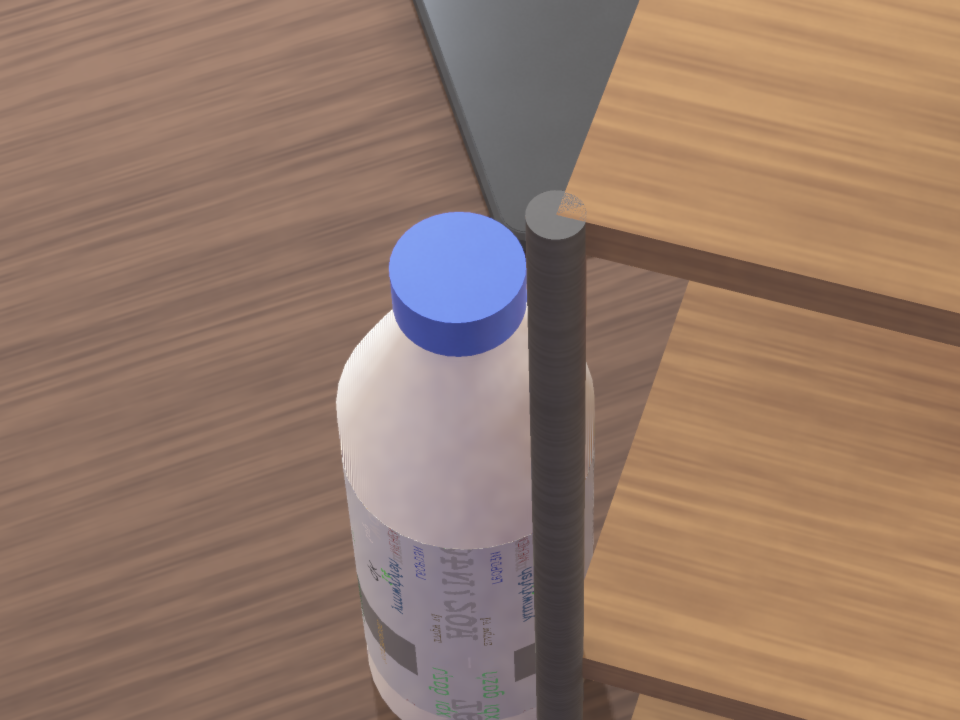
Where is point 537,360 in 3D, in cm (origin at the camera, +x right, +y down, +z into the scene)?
(1.0, 0.0, 47.0)

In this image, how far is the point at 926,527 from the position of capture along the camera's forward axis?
22.77 inches

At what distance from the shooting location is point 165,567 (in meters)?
0.761

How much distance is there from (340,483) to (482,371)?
173 mm

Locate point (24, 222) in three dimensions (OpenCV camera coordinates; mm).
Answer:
(-138, -42, 830)

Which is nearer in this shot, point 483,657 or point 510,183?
point 483,657

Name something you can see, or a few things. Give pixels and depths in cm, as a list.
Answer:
- bottle (448,476): 62.3 cm

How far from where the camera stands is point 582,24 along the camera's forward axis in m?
0.857

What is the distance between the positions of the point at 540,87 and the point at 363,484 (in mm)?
237

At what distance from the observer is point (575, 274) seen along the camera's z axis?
0.448m

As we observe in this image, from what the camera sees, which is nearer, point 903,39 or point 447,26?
point 903,39

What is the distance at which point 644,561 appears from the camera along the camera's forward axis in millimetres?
576

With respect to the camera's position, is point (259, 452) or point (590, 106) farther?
point (590, 106)

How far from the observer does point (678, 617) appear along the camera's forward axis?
0.568 metres

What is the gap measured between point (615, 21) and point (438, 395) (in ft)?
0.900

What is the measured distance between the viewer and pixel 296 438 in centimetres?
78.4

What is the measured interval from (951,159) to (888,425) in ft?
0.508

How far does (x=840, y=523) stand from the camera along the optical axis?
1.901ft
